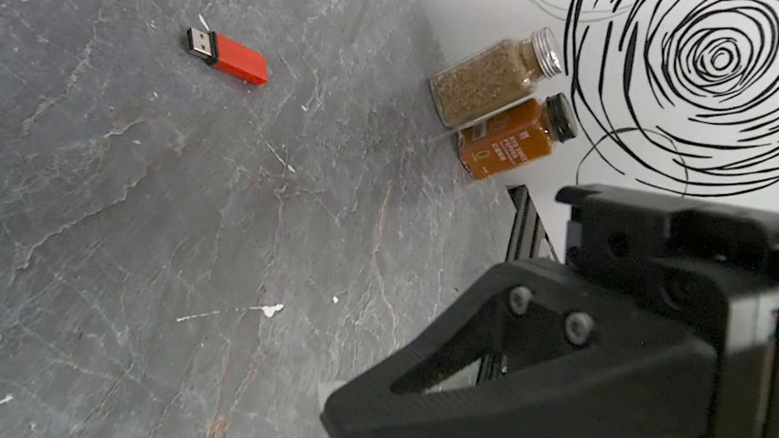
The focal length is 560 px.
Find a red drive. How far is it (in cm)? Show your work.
Pixel: (218, 49)
Opposite edges: (187, 37), (268, 74)
Apparent size = sqrt((268 - 187)^2 + (74 - 37)^2) = 89 px
Physical size ≈ 5.0 cm
Depth = focal length * physical size / apparent size = 560 * 5.0 / 89 = 31.5 cm
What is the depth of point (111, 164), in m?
0.232
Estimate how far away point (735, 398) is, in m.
0.119
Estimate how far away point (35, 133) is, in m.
0.210
